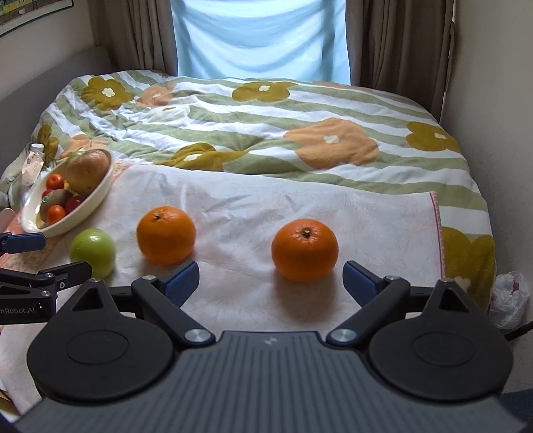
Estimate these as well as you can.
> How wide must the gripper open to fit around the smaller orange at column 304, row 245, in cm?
about 5.6 cm
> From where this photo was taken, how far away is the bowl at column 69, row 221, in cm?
about 24.2 cm
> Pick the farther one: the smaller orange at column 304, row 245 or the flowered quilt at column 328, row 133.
the flowered quilt
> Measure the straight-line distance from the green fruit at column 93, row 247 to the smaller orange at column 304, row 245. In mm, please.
about 198 mm
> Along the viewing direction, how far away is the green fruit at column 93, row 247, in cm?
about 19.4 cm
